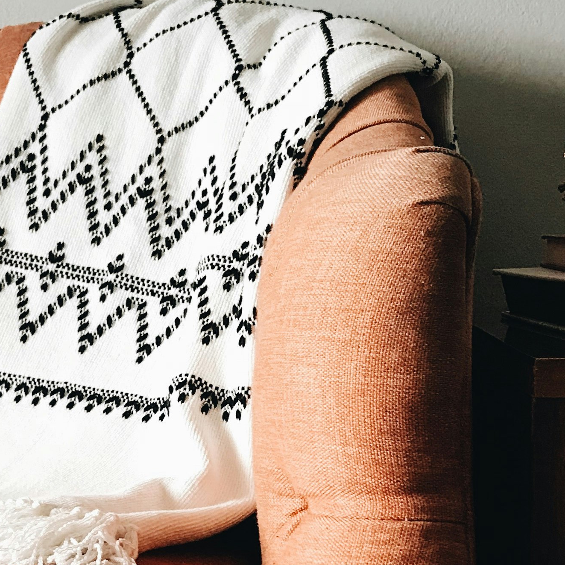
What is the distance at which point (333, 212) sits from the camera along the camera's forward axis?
0.67 m

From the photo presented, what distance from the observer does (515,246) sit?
1.32 meters

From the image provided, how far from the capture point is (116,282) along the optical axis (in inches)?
39.5

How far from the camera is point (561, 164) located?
1313 mm

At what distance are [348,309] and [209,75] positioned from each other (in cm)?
53

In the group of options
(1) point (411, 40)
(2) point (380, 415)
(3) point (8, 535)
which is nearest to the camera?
(2) point (380, 415)

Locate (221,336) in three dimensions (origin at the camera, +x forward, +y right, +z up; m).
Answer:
(0.90, -0.05, -0.05)

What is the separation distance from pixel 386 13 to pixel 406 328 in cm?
81

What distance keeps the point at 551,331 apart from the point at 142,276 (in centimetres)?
39

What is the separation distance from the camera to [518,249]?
4.33 ft

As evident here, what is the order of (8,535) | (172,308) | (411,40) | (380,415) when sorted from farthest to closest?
(411,40) > (172,308) > (8,535) > (380,415)

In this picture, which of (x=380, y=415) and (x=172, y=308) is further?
(x=172, y=308)

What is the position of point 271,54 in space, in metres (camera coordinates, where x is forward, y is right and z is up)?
(1.05, -0.01, 0.23)

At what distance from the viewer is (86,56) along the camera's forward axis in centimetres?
111

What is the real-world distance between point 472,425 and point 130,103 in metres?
0.48

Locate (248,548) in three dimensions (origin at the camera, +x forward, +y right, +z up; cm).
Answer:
(86, -3, -23)

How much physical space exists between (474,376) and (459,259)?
1.45 feet

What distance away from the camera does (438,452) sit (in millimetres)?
594

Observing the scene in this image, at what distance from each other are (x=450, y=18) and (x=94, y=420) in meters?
0.71

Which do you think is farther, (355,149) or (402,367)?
(355,149)

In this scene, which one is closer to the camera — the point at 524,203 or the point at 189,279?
the point at 189,279

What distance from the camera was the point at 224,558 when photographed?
803mm

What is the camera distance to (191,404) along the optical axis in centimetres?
87
